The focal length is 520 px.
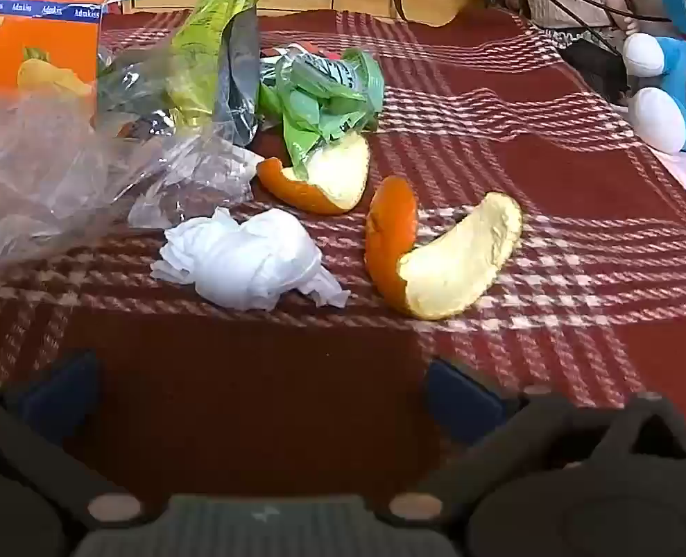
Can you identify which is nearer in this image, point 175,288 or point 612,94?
point 175,288

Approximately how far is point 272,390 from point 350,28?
1.499 ft

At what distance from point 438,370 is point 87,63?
7.05 inches

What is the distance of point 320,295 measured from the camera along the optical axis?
0.571ft

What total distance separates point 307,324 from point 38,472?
0.12 meters

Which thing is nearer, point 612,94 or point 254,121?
point 254,121

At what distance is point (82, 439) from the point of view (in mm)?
125

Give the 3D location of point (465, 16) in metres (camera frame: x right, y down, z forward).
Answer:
(0.147, -0.290, 0.522)

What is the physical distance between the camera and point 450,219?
22.9 cm

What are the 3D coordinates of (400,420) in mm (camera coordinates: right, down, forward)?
(18, 41, 148)

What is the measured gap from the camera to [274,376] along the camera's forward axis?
153 millimetres

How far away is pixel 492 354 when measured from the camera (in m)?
0.17

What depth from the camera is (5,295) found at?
0.16m

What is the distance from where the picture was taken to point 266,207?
219 millimetres

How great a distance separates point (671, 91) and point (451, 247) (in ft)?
1.10

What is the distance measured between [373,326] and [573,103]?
294 millimetres

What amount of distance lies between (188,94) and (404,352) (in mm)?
171

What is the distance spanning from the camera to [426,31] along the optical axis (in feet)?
1.68

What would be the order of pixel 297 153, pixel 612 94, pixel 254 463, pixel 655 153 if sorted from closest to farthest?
pixel 254 463
pixel 297 153
pixel 655 153
pixel 612 94

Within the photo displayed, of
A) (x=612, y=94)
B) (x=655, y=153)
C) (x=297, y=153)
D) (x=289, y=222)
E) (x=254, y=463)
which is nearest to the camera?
(x=254, y=463)

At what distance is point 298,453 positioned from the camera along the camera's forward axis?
0.14 meters

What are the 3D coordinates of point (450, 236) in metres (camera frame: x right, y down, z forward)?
(0.041, -0.015, 0.195)
